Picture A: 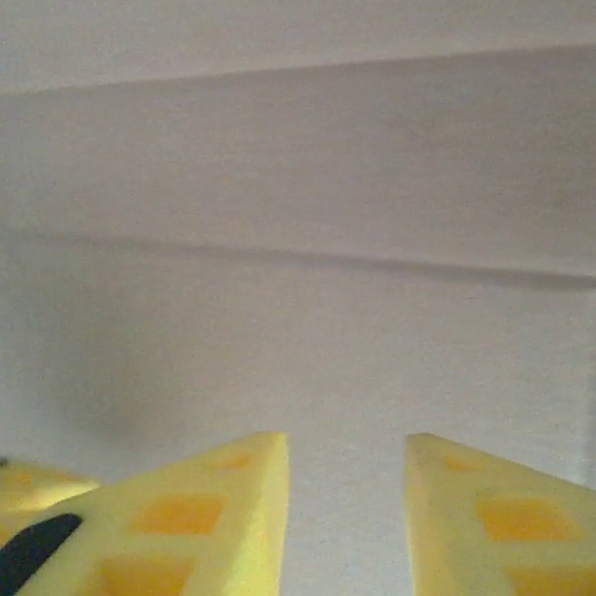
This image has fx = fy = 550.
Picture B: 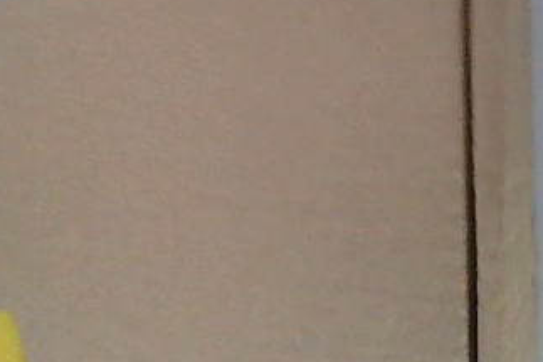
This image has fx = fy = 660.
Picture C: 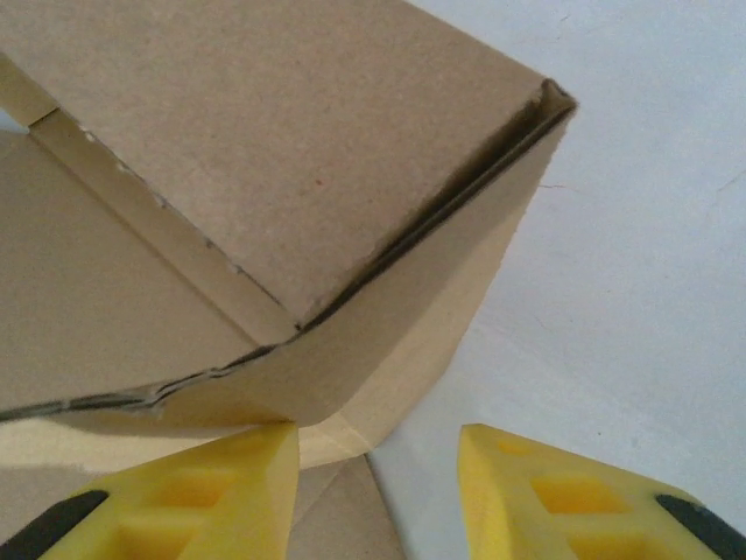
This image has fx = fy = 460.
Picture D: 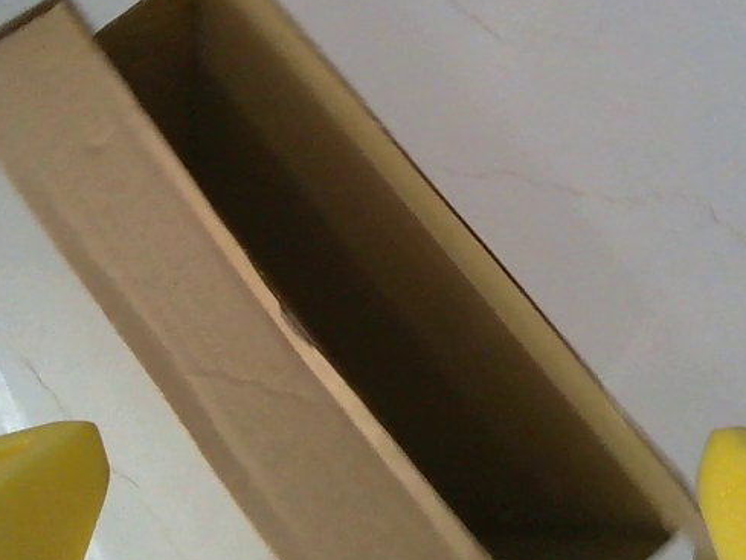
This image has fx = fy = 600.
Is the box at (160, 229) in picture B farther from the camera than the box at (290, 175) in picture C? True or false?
True.
